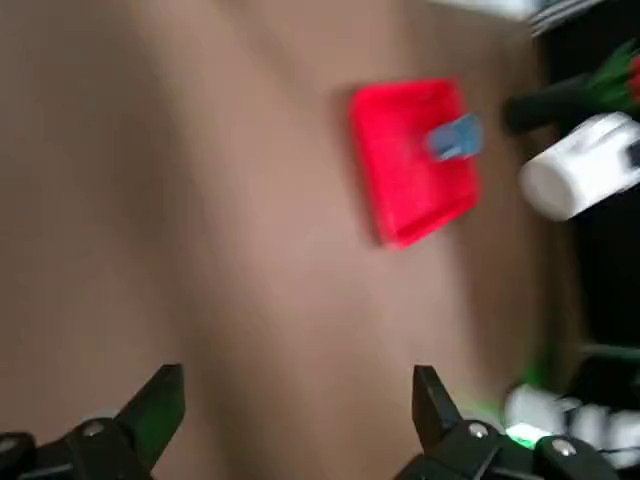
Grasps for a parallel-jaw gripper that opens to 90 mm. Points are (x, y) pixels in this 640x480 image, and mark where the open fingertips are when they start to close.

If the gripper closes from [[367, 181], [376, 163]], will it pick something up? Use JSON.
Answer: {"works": false, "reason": "off_balance"}

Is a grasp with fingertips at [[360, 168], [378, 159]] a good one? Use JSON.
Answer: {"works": true}

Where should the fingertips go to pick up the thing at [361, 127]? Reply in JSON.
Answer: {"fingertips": [[387, 80], [391, 107]]}

